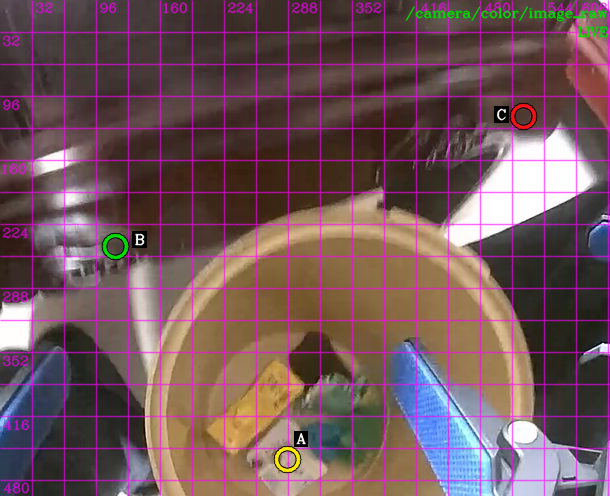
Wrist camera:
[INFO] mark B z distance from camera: 24.8 centimeters
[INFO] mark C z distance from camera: 38.0 centimeters
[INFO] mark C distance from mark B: 39.6 centimeters
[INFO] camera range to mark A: 44.5 centimeters
